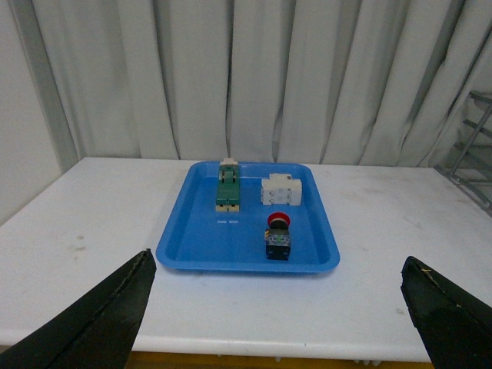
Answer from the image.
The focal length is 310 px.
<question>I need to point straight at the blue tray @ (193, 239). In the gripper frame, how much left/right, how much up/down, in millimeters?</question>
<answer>left by 95 mm, down by 257 mm</answer>
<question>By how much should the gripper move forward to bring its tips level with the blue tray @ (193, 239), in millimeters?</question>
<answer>321 mm</answer>
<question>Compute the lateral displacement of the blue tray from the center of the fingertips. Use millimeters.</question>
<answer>left by 95 mm</answer>
